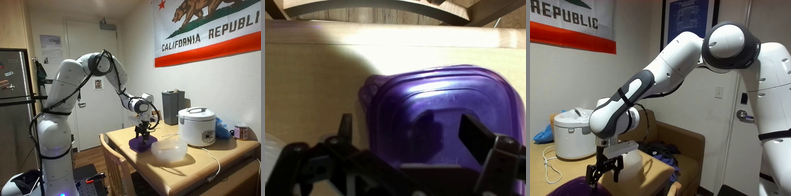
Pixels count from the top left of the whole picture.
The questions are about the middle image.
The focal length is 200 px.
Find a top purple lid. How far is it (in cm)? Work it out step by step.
Position in the image: (451, 128)
Endpoints: (368, 130), (524, 110)
Size in pixels = √((524 - 368)² + (130 - 110)²) = 157 px
True size ≈ 17.9 cm
Distance from the camera = focal length × true size / size in pixels = 200 × 17.9 / 157 = 22.8 cm
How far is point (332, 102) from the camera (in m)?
0.23
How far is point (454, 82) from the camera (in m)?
0.20
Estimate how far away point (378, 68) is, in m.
0.23
